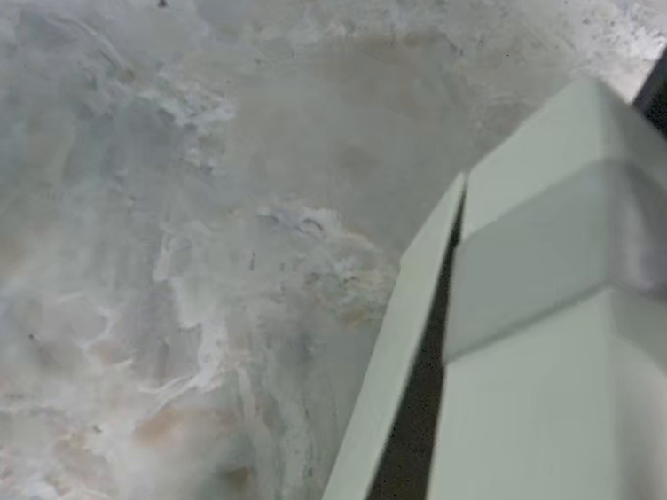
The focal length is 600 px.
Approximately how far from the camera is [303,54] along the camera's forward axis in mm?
149

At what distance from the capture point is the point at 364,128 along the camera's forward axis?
0.145 metres

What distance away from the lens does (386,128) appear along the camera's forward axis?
0.146 metres

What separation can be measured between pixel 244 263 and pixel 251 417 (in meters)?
0.030

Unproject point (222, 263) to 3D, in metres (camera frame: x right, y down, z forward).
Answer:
(-0.023, 0.004, 0.124)

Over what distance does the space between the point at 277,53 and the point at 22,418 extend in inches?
3.63

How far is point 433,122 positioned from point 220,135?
0.165 ft

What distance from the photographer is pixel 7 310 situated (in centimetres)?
11.2

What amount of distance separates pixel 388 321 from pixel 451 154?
45mm

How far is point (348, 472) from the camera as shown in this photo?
10.6 centimetres

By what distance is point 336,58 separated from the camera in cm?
15.1

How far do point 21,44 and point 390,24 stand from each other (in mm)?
83

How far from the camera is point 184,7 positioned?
14.7cm

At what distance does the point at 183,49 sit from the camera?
0.468ft

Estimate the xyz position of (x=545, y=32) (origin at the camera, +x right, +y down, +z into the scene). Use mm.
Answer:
(56, -52, 169)

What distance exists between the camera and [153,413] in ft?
0.360

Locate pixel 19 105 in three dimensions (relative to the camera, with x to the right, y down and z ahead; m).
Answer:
(-0.063, -0.026, 0.129)

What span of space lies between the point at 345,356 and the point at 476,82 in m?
0.076
